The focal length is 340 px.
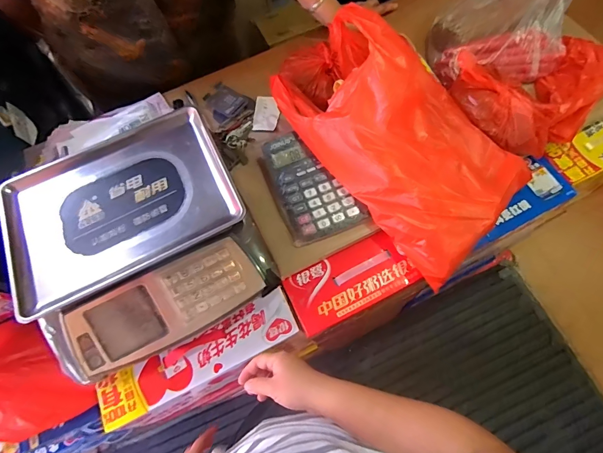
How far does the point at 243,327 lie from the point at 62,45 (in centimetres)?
70.3

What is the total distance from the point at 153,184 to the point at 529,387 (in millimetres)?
1374

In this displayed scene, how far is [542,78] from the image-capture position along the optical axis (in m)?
0.66

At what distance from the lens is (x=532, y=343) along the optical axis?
3.964ft

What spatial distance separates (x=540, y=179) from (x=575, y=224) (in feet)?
3.95

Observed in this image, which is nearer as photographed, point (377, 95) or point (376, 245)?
point (377, 95)

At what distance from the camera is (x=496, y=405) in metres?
1.17

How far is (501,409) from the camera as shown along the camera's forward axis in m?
1.17

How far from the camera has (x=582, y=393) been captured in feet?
3.73

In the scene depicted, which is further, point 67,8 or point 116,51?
point 116,51

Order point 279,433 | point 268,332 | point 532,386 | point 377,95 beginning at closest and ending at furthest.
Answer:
1. point 279,433
2. point 377,95
3. point 268,332
4. point 532,386

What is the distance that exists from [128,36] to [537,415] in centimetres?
160.4

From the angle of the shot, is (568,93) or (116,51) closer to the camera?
(568,93)

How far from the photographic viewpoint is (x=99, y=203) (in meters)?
0.55

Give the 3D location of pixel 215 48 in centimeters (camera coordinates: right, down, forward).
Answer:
(-21.3, -44.5, 85.3)

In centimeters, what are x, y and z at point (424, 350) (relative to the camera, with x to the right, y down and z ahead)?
(47.1, 47.1, 127.5)

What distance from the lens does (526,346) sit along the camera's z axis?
3.967 ft

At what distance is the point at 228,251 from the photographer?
20.87 inches

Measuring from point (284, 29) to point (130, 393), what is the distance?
1177 mm

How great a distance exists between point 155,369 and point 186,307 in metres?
0.14

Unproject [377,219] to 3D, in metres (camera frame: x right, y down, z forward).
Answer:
(0.127, -0.012, 0.558)

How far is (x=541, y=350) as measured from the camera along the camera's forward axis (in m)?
1.20

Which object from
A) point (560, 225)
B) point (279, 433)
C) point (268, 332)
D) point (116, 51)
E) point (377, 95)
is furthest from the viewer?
point (560, 225)
